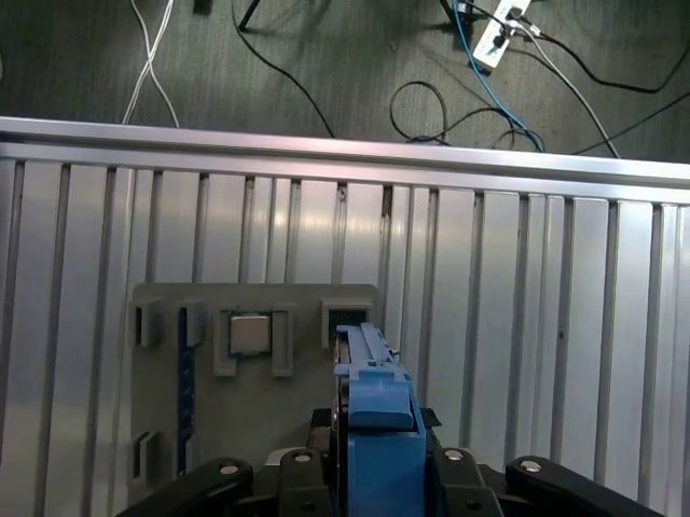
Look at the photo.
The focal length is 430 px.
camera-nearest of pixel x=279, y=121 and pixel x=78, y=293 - pixel x=78, y=293
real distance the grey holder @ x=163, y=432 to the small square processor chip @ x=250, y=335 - 11.1cm
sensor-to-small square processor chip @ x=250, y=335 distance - 34.7cm
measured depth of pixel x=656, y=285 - 37.5cm
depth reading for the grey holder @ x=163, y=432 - 35.3cm
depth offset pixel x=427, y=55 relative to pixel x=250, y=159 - 85.8cm
